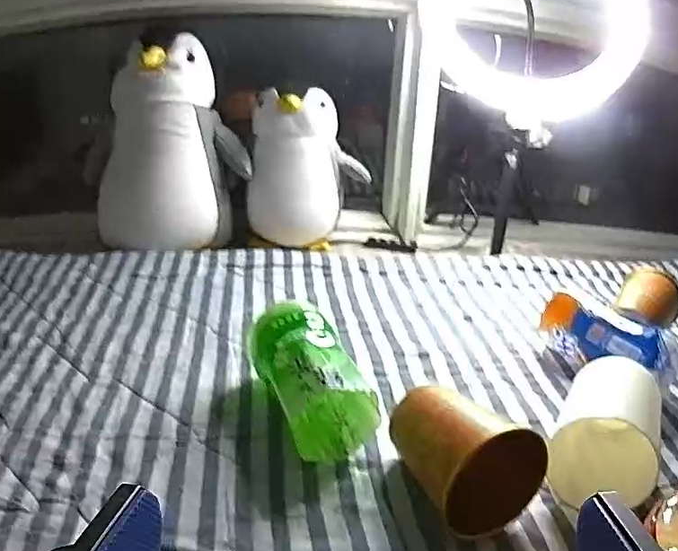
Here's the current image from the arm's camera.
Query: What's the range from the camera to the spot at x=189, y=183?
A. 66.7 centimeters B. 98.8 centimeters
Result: A.
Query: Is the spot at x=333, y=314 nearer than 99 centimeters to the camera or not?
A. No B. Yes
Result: B.
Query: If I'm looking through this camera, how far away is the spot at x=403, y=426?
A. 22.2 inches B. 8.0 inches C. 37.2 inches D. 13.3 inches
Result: D.
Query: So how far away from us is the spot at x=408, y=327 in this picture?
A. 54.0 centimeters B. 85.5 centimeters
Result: A.
